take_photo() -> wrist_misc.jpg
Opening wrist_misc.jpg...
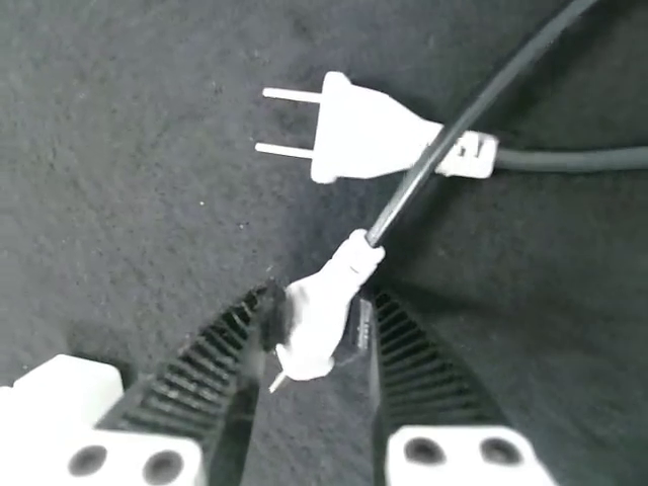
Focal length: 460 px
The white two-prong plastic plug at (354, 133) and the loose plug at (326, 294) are four centimetres apart.
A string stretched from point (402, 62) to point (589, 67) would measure four centimetres.
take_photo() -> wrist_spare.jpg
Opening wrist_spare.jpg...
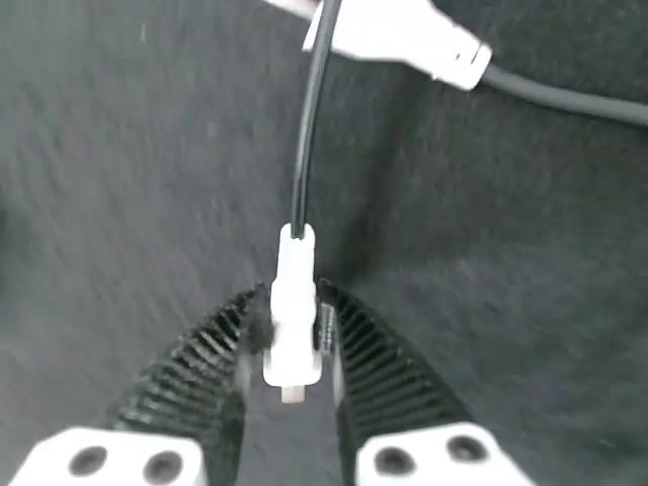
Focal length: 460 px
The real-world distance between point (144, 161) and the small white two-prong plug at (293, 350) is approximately six centimetres.
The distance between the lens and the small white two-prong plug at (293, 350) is twelve centimetres.
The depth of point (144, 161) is twelve centimetres.
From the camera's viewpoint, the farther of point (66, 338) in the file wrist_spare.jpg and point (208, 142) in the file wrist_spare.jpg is point (66, 338) in the file wrist_spare.jpg.
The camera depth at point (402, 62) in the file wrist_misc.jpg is ten centimetres.
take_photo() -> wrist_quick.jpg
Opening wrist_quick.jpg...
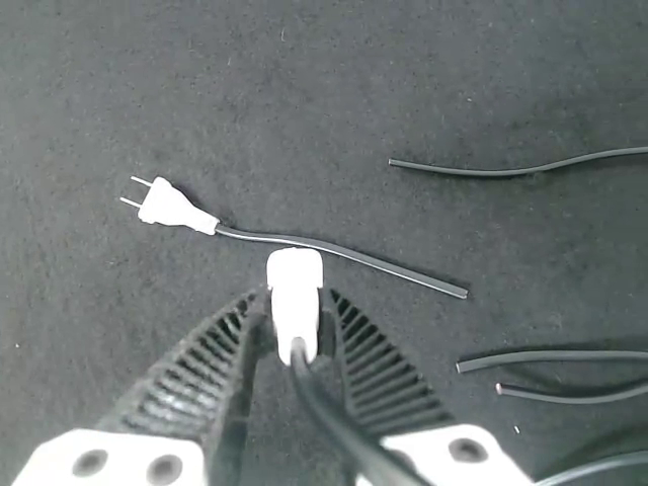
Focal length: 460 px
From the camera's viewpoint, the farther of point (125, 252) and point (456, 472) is point (125, 252).
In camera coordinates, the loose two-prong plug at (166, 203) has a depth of twenty-four centimetres.
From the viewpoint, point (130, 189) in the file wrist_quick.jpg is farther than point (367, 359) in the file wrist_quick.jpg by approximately fifteen centimetres.
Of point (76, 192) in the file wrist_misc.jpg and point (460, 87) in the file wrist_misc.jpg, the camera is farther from point (76, 192) in the file wrist_misc.jpg.
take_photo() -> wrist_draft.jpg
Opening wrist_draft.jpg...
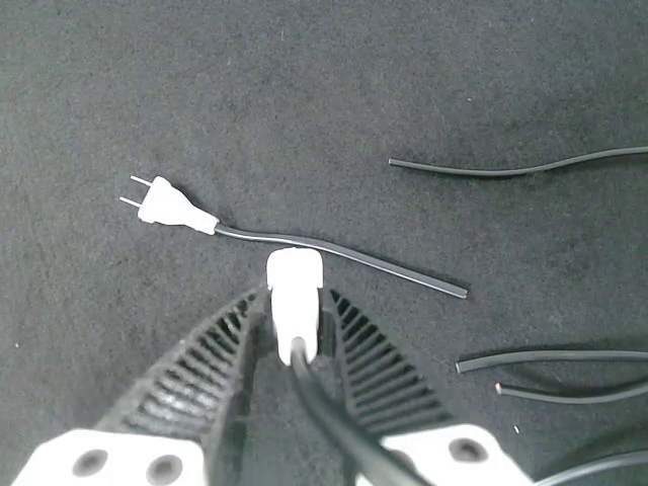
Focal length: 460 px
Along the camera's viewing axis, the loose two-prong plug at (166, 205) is twenty-four centimetres out.
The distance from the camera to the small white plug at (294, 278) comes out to thirteen centimetres.
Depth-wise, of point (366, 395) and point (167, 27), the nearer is point (366, 395).
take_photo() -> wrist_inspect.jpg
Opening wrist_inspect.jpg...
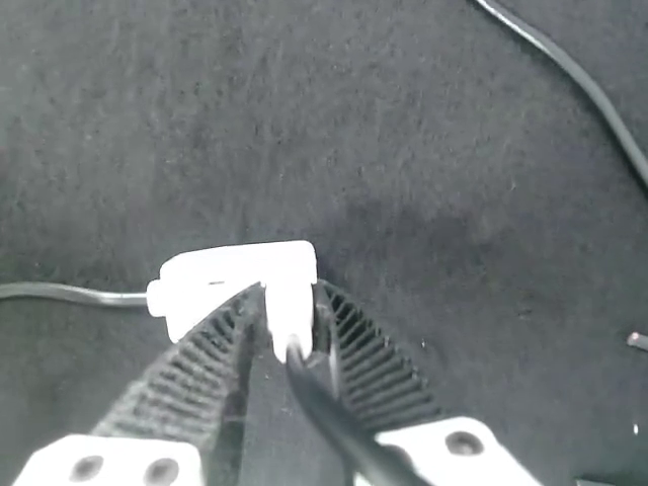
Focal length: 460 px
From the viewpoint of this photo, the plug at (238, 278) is thirteen centimetres away.
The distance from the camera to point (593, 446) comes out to sixteen centimetres.
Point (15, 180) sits sixteen centimetres from the camera.
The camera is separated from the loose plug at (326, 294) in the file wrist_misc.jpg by eleven centimetres.
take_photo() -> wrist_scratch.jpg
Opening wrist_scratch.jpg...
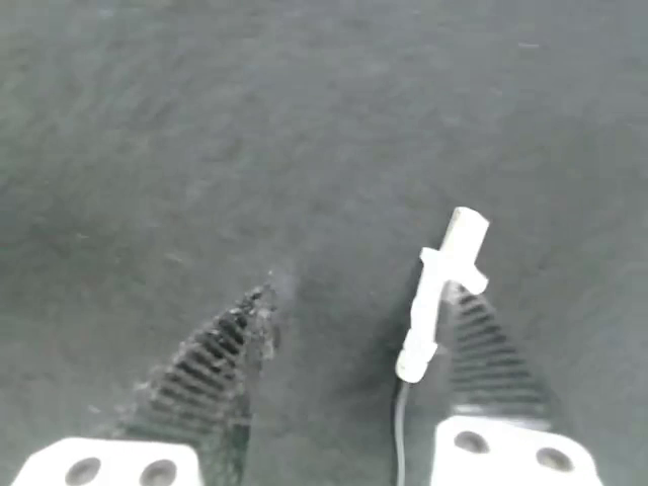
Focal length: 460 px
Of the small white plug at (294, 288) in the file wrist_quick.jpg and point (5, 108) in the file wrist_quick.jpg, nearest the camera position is the small white plug at (294, 288) in the file wrist_quick.jpg.
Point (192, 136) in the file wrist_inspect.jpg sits fifteen centimetres from the camera.
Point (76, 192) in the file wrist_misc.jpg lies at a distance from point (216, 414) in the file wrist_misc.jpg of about nine centimetres.
